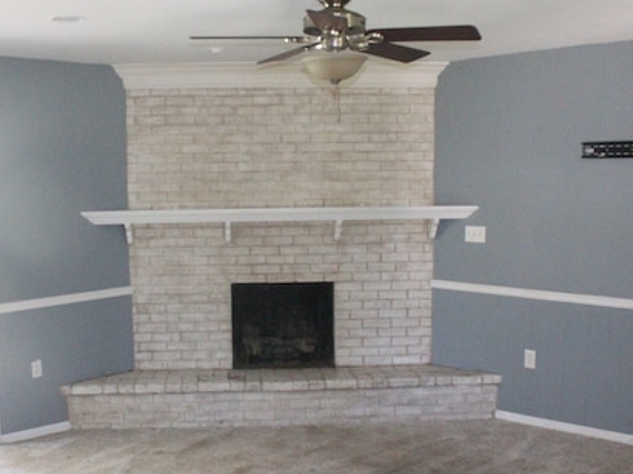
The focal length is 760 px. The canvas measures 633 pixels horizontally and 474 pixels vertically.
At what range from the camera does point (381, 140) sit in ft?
18.5

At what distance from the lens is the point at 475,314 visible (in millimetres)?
5579

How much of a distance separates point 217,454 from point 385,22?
2750mm

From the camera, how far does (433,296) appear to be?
5.73m

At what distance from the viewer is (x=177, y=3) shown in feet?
11.5

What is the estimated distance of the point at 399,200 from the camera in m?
5.66

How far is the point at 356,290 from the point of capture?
5.69 m

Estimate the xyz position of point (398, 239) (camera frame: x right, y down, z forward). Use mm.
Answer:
(598, 18, 5691)

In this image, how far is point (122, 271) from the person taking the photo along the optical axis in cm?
552

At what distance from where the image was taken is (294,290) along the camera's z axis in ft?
18.7

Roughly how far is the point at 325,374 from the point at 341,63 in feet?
9.59

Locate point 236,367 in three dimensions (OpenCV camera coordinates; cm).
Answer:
(-59, 97, 563)

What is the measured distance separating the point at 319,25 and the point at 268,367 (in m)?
3.30

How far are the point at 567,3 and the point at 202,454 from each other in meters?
3.26

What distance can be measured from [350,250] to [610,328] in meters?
1.82

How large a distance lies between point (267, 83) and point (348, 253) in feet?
4.49

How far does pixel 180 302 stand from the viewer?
558cm

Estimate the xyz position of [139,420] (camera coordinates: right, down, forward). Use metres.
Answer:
(-1.23, 1.28, 5.23)
